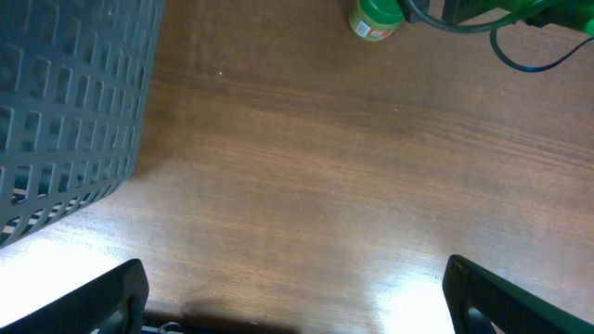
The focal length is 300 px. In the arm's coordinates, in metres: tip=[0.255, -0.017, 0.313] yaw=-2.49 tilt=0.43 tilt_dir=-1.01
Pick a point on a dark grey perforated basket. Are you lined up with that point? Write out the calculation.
Dark grey perforated basket: pixel (79, 43)
Going straight down, the gripper lands at: (287, 185)
Gap right in the image: about -0.163 m
Gap up in the image: about 0.124 m
Image right, in the arm's axes = (cos(yaw), sin(yaw)) = (cos(-2.49), sin(-2.49)) = (-0.795, -0.606)
Image up, in the arm's axes = (-sin(yaw), cos(yaw)) = (0.606, -0.795)
Move = gap right * image right + gap up * image up = -0.163 * (-0.795, -0.606) + 0.124 * (0.606, -0.795) = (0.205, 0.000) m
New position = tip + move = (0.255, -0.017) + (0.205, 0.000) = (0.460, -0.017) m
Length of the move = sqrt(0.205^2 + 0.000^2) = 0.205 m
Lined up (within 0.02 m)? 0.205 >= 0.02, so no
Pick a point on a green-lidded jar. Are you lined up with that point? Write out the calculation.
Green-lidded jar: pixel (376, 19)
Going straight down, the gripper lands at: (287, 185)
Gap right in the image: about 0.101 m
Gap up in the image: about 0.203 m
Image right, in the arm's axes = (cos(yaw), sin(yaw)) = (cos(-2.49), sin(-2.49)) = (-0.795, -0.606)
Image up, in the arm's axes = (-sin(yaw), cos(yaw)) = (0.606, -0.795)
Move = gap right * image right + gap up * image up = 0.101 * (-0.795, -0.606) + 0.203 * (0.606, -0.795) = (0.043, -0.223) m
New position = tip + move = (0.255, -0.017) + (0.043, -0.223) = (0.298, -0.240) m
Length of the move = sqrt(0.043^2 + (-0.223)^2) = 0.227 m
Lined up (within 0.02 m)? 0.227 >= 0.02, so no
